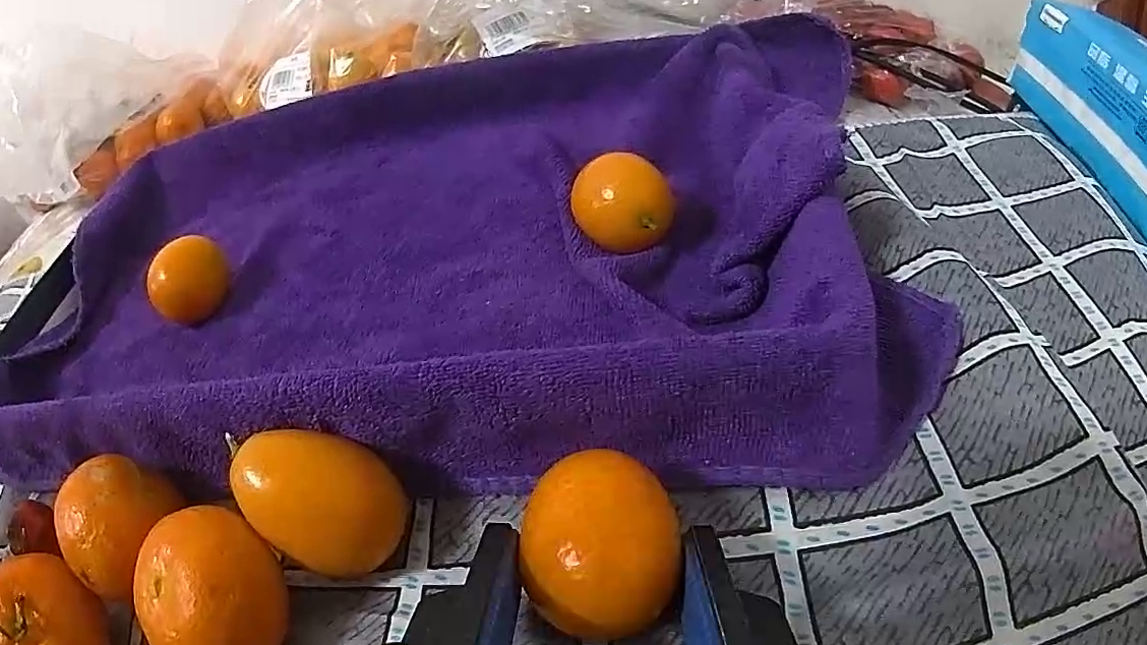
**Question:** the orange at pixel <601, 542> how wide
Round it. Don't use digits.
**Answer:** three centimetres

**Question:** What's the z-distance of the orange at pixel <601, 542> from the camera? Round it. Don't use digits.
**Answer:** ten centimetres

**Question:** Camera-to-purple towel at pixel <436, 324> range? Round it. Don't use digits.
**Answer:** nineteen centimetres

